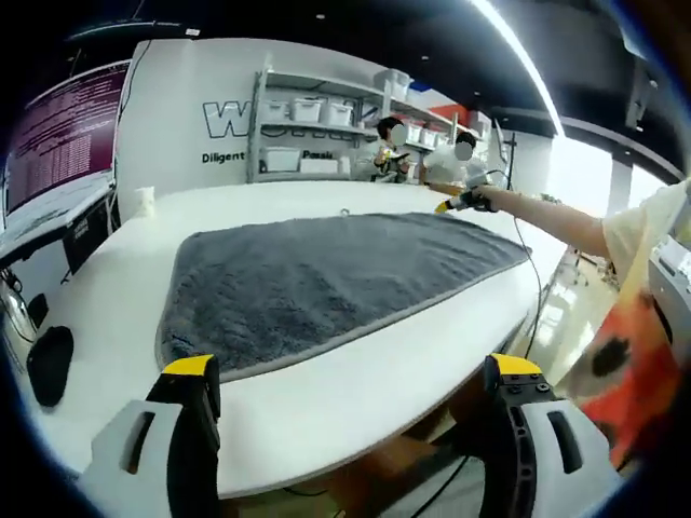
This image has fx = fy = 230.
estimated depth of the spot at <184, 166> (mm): 1948
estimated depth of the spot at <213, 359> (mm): 96
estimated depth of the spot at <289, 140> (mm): 2551
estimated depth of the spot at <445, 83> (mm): 2971
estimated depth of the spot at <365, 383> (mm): 145
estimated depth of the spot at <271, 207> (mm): 579
